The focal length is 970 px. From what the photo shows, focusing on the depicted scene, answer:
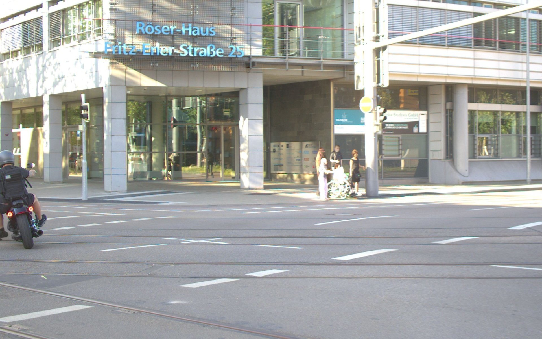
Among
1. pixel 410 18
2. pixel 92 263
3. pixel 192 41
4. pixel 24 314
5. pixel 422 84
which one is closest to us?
pixel 24 314

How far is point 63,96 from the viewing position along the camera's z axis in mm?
40500

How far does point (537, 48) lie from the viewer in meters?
42.1

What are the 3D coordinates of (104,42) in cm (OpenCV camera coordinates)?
(-582, -434, 3413)

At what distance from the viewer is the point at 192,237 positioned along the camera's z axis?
16.4 metres

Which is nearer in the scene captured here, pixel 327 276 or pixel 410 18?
pixel 327 276

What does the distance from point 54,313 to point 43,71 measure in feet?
113

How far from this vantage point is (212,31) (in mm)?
36450

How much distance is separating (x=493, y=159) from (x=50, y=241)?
30.3 m

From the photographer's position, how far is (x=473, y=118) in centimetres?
4103

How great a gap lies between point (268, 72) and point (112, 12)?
6.29 meters

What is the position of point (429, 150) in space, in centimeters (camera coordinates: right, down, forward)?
(694, -68, 4182)

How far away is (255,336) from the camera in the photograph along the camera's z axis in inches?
300

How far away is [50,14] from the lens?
134 ft

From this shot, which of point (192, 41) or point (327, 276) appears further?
point (192, 41)

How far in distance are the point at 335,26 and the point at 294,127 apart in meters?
4.95

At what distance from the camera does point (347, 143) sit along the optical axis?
40.0 m

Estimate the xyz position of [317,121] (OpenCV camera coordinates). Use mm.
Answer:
(2057, -1882, 41090)

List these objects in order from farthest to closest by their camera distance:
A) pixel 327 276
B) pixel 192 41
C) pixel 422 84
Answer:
pixel 422 84 → pixel 192 41 → pixel 327 276

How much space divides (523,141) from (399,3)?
1037 cm

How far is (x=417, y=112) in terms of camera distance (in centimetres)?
4161

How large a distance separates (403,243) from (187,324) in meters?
7.33

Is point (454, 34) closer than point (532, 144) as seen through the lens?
Yes
